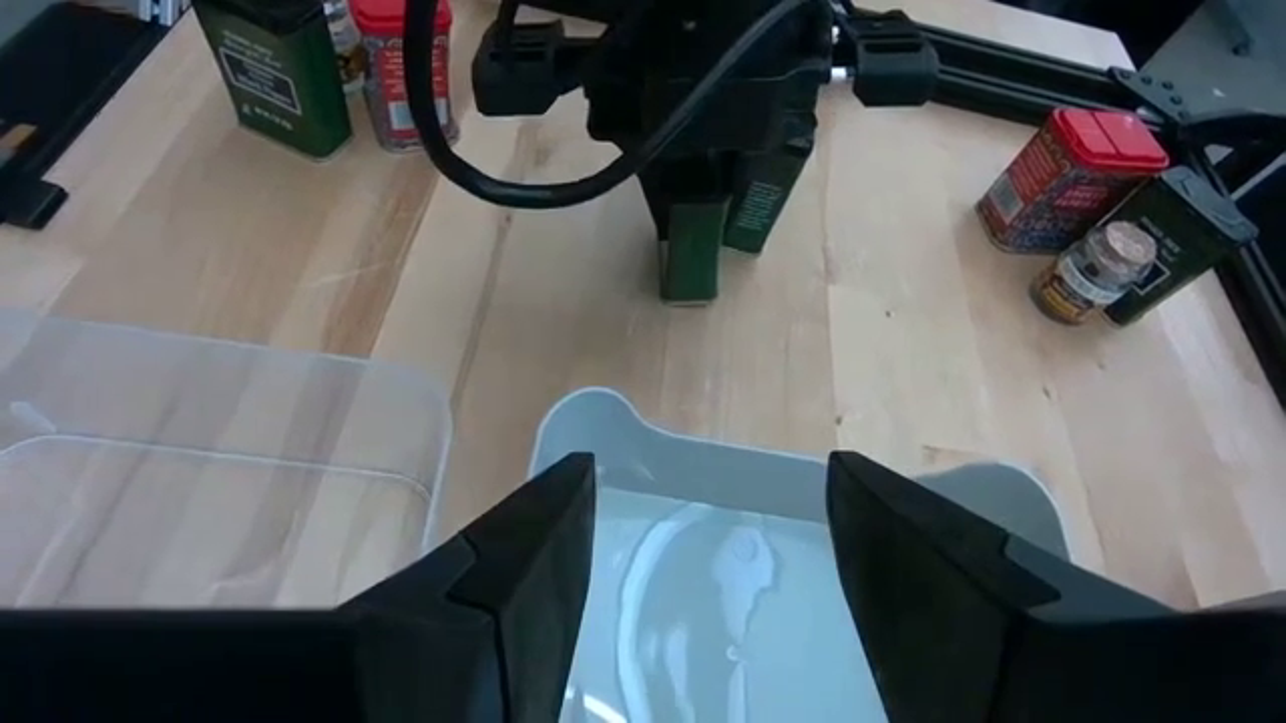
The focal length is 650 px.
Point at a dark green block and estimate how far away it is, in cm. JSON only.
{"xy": [692, 254], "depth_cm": 32.4}
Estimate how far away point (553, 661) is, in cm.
8.1
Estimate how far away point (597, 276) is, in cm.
35.9
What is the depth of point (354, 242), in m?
0.340
